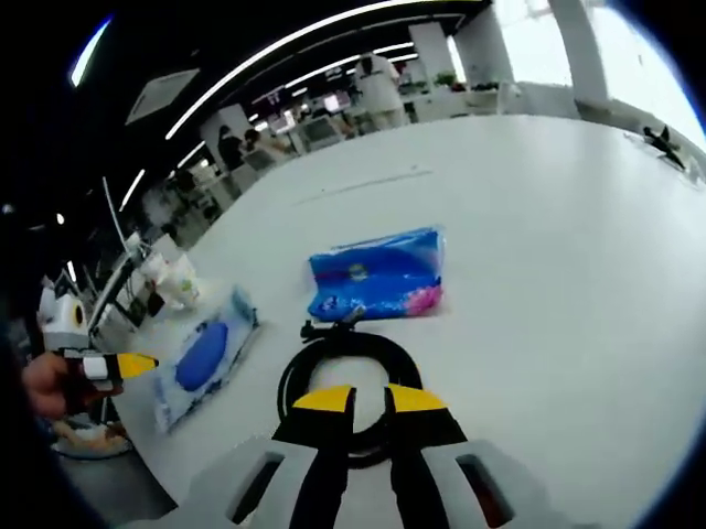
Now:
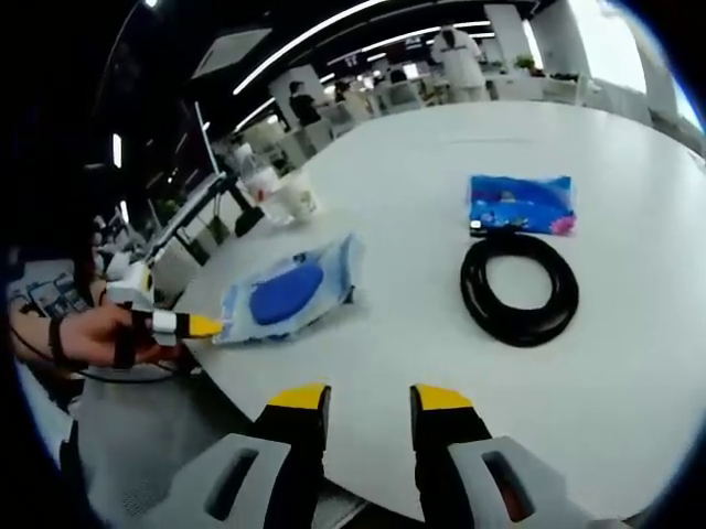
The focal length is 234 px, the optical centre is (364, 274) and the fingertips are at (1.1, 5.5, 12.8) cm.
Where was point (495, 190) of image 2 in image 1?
[341, 266]
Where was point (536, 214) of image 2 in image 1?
[390, 291]
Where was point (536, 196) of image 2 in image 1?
[394, 265]
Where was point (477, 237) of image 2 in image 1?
[307, 339]
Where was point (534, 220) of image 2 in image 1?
[385, 302]
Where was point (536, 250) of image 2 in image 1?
[374, 351]
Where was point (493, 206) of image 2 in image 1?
[338, 288]
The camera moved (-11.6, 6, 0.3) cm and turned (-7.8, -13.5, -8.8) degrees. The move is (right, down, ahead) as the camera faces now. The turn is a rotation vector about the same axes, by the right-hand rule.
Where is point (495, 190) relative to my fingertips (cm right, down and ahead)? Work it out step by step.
Match in image 1: (341, 266)
Lens distortion: too large to triangulate
Estimated depth ≈ 22.7 cm
Right of the camera ≈ 15.3 cm
Down from the camera ≈ -9.9 cm
Offset = (right, down, depth) - fingertips = (15.3, -9.9, 22.7) - (1.1, 5.5, 12.8) = (14.2, -15.4, 9.9) cm
Is that point where the fingertips would close? no
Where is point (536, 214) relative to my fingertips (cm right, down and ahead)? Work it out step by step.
Match in image 1: (390, 291)
Lens distortion: too large to triangulate
Estimated depth ≈ 19.8 cm
Right of the camera ≈ 18.8 cm
Down from the camera ≈ -6.6 cm
Offset = (right, down, depth) - fingertips = (18.8, -6.6, 19.8) - (1.1, 5.5, 12.8) = (17.7, -12.1, 7.0) cm
Is that point where the fingertips would close? no
